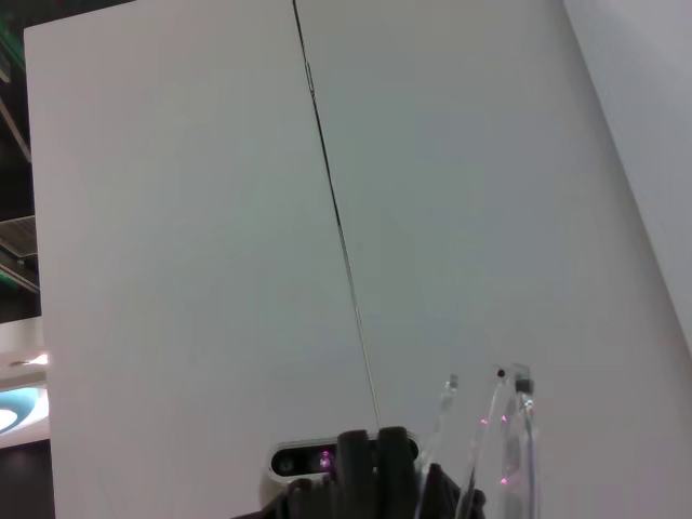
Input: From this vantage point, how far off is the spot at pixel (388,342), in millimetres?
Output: It's about 765 millimetres away.
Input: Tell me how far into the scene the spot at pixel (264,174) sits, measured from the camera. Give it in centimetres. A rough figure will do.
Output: Its depth is about 81 centimetres.
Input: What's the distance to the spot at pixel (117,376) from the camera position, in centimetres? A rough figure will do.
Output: That's 78 centimetres.
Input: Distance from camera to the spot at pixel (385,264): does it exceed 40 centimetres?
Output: yep
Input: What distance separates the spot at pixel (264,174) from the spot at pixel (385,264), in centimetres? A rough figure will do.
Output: Roughly 19 centimetres.
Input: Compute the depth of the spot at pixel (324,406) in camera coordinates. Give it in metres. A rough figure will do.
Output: Maybe 0.76 metres.
